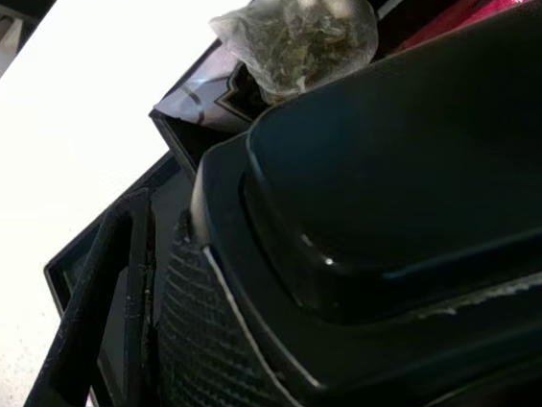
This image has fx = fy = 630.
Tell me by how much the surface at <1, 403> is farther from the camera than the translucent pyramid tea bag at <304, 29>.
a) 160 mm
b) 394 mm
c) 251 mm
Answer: c)
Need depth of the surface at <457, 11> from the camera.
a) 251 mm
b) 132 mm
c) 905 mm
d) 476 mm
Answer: a)
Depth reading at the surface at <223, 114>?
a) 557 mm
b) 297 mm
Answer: b)
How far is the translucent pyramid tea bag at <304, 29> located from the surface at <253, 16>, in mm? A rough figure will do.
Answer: 19 mm
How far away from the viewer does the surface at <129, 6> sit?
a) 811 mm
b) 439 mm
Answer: b)
